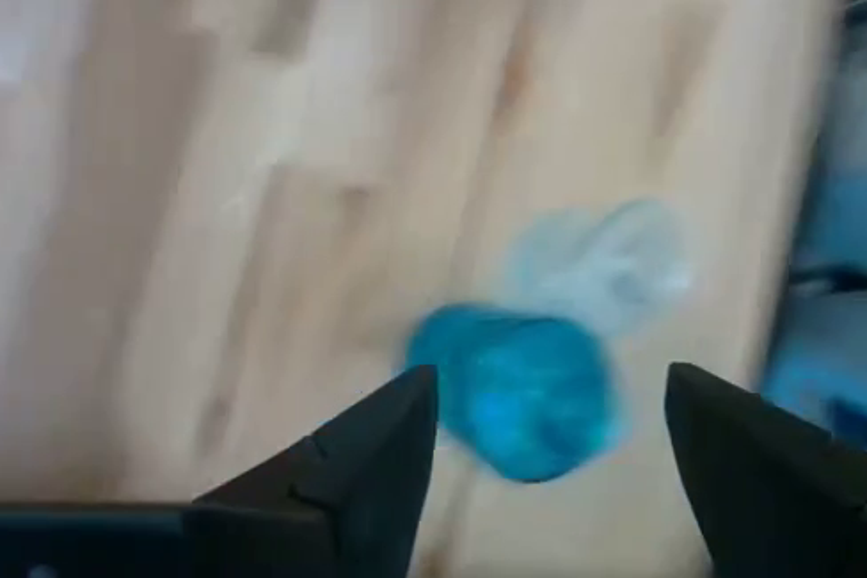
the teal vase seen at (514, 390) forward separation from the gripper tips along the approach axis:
8 centimetres
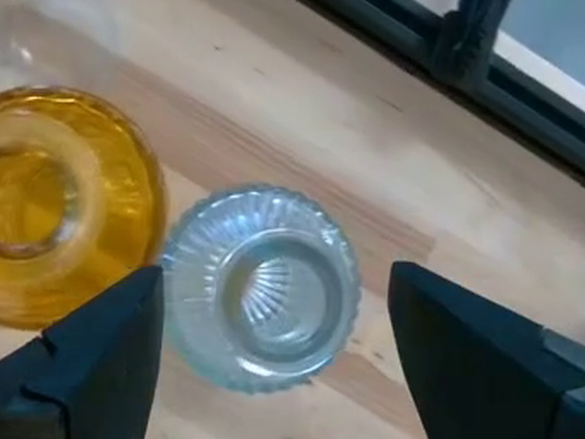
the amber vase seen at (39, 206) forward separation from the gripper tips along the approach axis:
4 centimetres
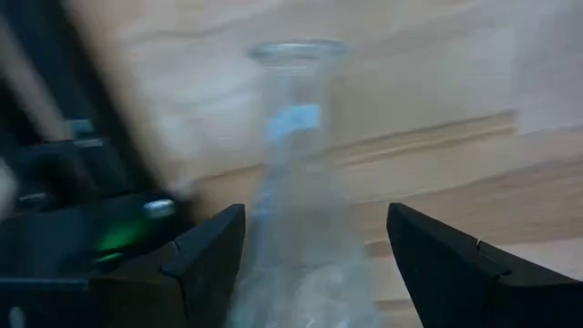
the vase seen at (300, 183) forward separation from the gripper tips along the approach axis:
4 centimetres
